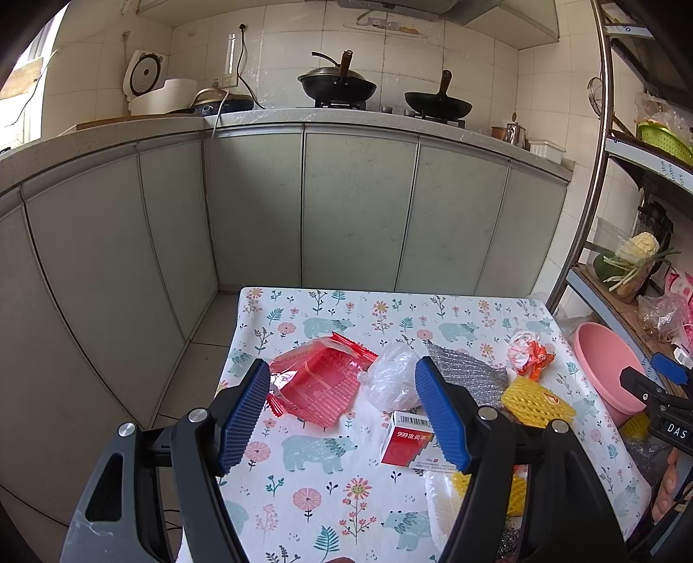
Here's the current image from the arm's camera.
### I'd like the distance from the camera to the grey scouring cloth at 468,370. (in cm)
About 24.2 centimeters

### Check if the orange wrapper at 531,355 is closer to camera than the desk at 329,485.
No

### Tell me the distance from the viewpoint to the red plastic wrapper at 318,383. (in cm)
About 27.0 centimeters

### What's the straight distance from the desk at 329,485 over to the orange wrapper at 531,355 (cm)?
About 28.1 centimeters

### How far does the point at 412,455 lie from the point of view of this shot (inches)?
About 7.3 inches

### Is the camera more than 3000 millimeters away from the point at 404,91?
No

